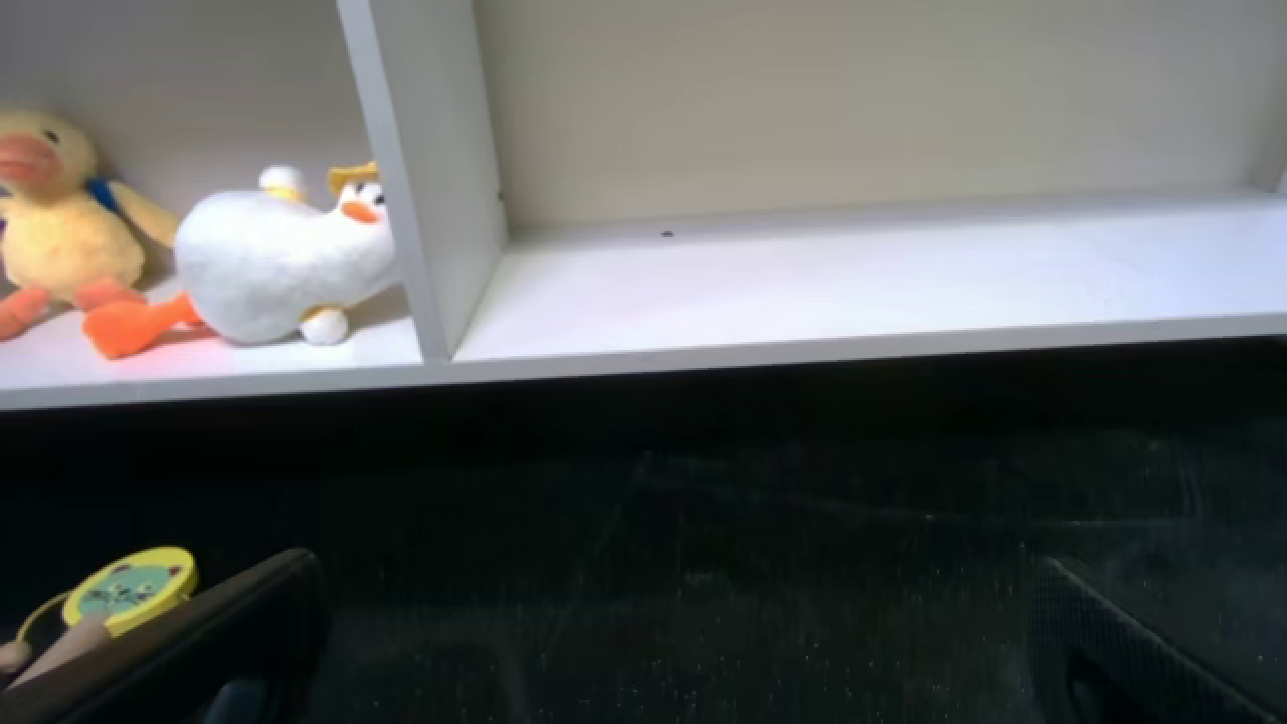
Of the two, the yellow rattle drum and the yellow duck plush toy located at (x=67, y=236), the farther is the yellow duck plush toy.
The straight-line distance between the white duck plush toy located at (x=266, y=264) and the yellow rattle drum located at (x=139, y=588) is 15.9 centimeters.
